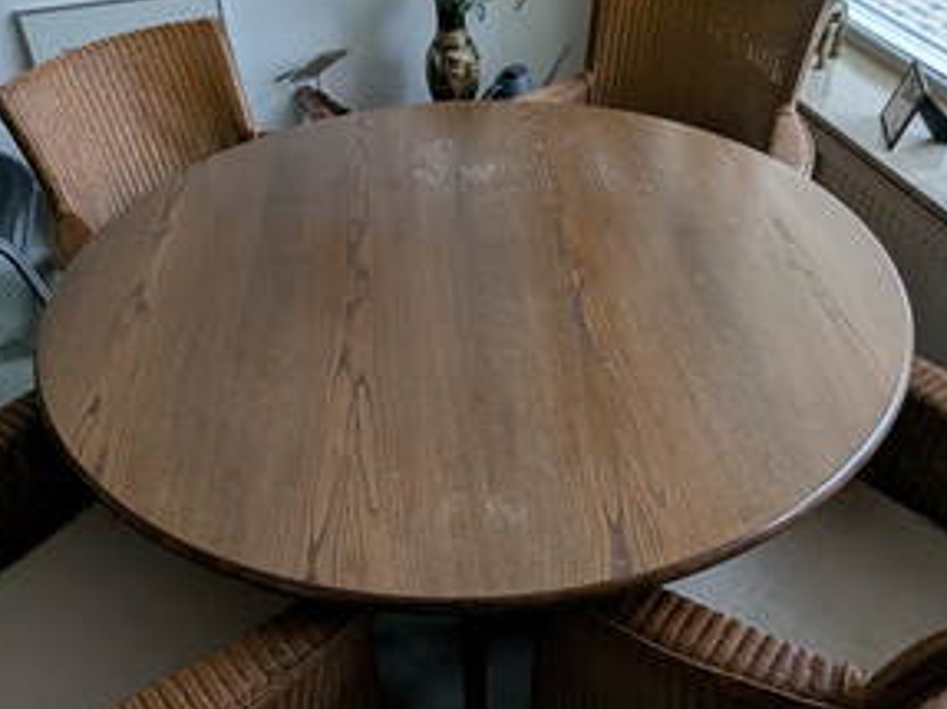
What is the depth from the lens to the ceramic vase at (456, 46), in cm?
264.5
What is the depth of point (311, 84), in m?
2.687
